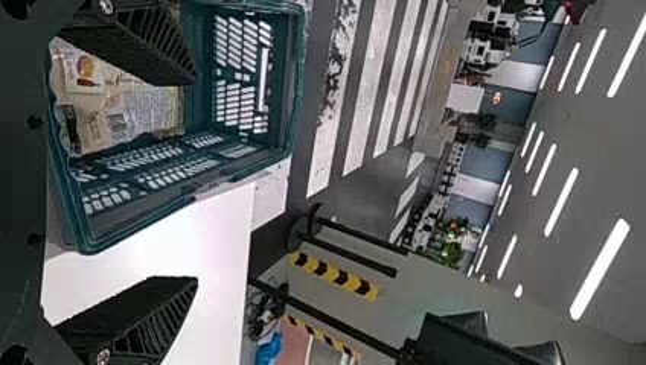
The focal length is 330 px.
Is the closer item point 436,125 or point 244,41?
point 244,41

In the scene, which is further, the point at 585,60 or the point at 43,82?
the point at 585,60

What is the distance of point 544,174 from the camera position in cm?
732.5

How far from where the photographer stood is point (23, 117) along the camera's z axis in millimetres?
127

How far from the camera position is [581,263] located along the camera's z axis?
3970mm

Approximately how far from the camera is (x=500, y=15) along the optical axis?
319.85 inches

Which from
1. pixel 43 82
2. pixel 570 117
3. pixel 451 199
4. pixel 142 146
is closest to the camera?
pixel 43 82

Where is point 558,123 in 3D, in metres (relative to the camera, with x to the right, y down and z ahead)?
(5.504, -1.339, 7.663)

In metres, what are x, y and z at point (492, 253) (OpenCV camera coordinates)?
(5.198, 2.222, 10.069)

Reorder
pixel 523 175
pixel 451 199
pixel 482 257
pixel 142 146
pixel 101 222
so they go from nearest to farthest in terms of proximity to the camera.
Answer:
pixel 101 222 < pixel 142 146 < pixel 523 175 < pixel 482 257 < pixel 451 199

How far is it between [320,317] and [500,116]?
14561mm

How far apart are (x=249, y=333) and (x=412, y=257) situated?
1.592m

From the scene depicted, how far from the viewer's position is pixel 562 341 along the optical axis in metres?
2.367

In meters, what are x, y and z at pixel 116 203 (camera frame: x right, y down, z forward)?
(-0.191, 0.021, 0.304)

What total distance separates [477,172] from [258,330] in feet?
46.253

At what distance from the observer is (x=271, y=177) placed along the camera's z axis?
7.281 ft

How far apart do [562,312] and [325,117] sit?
386.3 cm

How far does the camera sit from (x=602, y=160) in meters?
4.387

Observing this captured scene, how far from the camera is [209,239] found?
0.626m

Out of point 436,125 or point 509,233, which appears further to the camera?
point 509,233

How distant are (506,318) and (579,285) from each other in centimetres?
203.7

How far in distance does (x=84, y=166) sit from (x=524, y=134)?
48.498 feet

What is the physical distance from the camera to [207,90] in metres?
0.505
